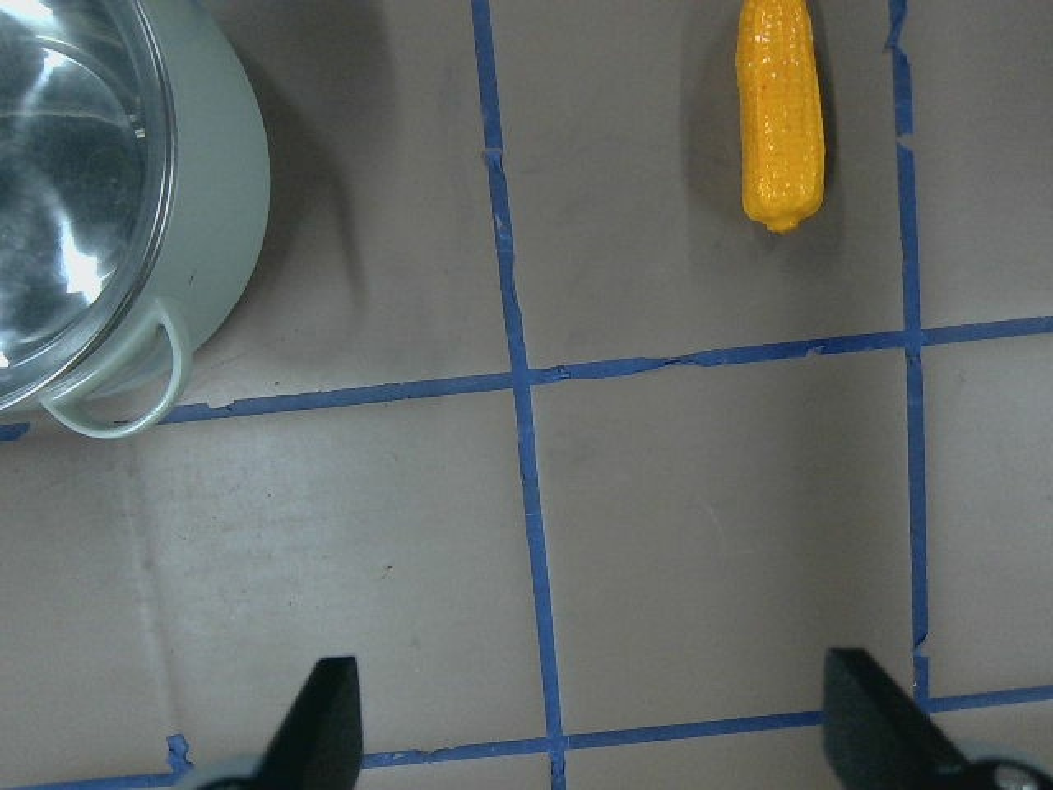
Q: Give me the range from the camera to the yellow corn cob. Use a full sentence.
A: Along the camera's viewing axis, the yellow corn cob is 39.8 cm out.
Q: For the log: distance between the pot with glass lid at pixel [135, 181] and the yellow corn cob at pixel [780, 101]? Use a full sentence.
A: The segment joining the pot with glass lid at pixel [135, 181] and the yellow corn cob at pixel [780, 101] has a length of 34.1 cm.
